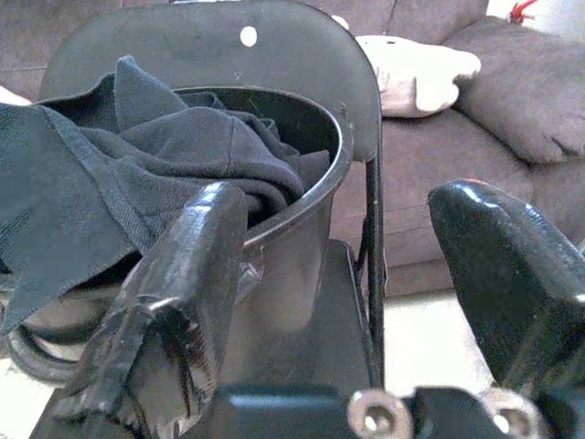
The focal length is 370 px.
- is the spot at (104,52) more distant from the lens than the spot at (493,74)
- No
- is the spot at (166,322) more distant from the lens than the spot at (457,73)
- No
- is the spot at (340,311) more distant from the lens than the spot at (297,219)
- Yes
